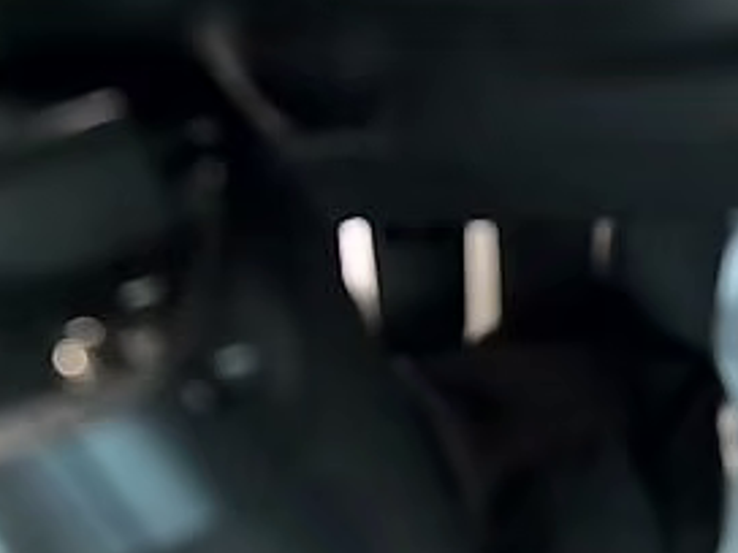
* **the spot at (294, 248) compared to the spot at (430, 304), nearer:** spot at (294, 248)
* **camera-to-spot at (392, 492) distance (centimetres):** 6.8
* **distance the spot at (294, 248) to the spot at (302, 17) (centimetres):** 1.6
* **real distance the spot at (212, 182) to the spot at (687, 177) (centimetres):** 3.8
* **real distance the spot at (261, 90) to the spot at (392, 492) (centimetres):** 3.3
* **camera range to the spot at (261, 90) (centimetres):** 6.6
